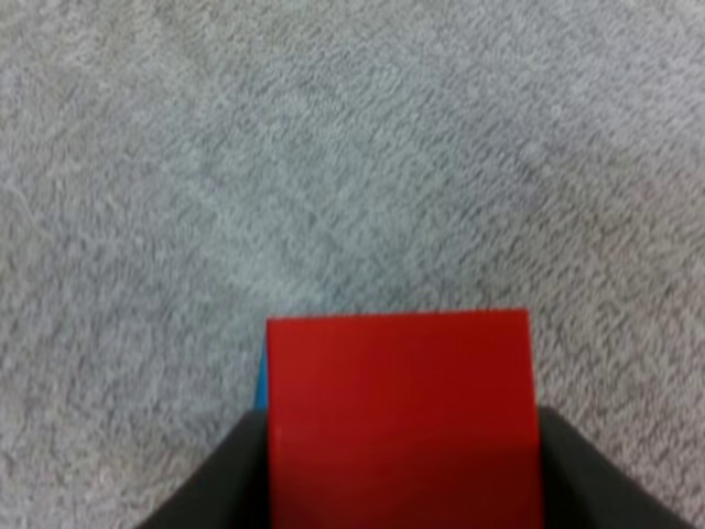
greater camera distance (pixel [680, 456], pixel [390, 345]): pixel [680, 456]
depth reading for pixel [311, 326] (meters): 0.095
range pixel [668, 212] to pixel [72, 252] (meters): 0.165
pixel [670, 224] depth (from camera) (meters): 0.188
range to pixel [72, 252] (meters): 0.184
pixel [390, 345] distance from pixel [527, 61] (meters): 0.132
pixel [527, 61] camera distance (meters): 0.196
